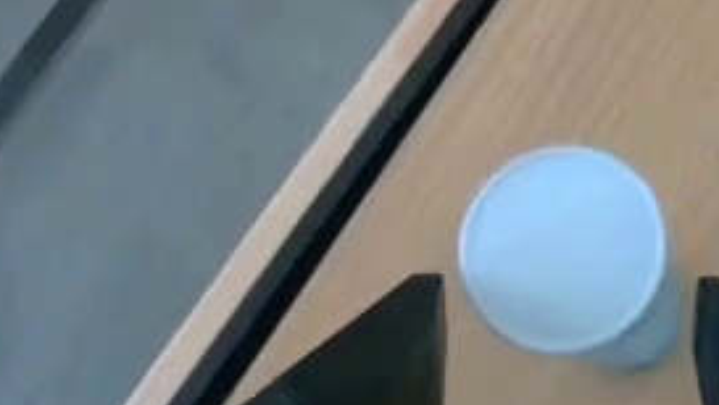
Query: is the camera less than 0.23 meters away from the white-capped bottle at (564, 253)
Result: Yep.
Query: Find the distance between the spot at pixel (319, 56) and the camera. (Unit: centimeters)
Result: That's 128.9 centimeters.
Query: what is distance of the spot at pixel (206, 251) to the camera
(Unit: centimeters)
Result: I'd estimate 129.2 centimeters.
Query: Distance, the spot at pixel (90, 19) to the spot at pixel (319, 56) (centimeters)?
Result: I get 45.4 centimeters.
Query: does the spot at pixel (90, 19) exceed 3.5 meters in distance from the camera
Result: Nope.
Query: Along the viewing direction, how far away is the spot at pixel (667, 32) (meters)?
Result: Estimated at 0.165 meters.
